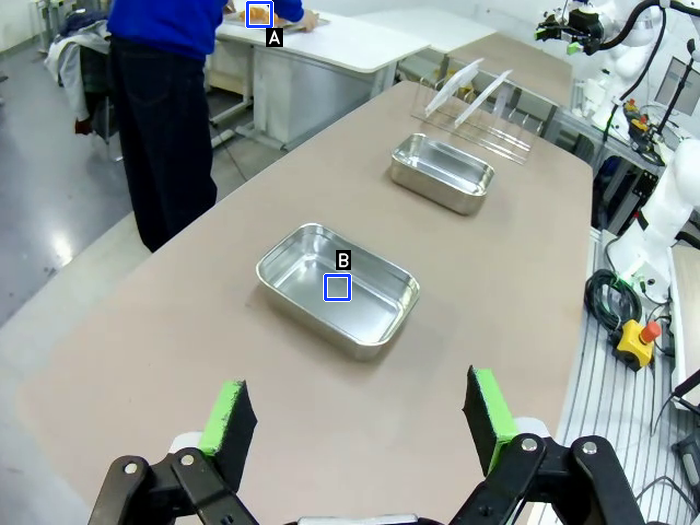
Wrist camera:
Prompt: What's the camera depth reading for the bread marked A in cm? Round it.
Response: 140

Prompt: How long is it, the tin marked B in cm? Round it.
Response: 19

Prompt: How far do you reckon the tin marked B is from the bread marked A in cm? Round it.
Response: 144

